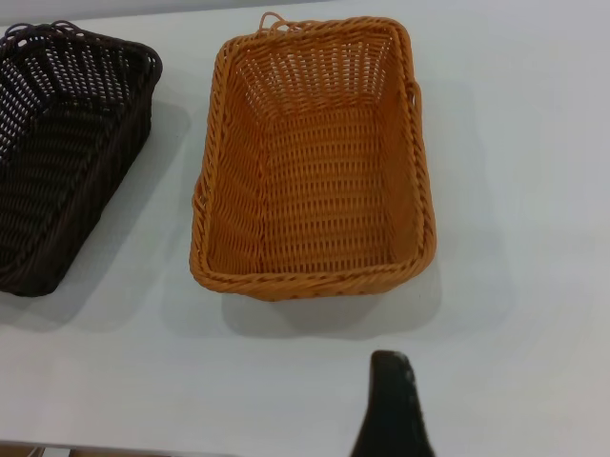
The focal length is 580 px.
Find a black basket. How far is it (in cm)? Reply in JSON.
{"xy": [68, 143], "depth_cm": 64.1}
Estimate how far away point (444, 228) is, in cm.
52.9
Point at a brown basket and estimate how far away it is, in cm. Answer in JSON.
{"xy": [315, 162], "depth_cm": 57.9}
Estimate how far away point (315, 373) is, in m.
0.480
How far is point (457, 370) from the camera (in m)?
0.465
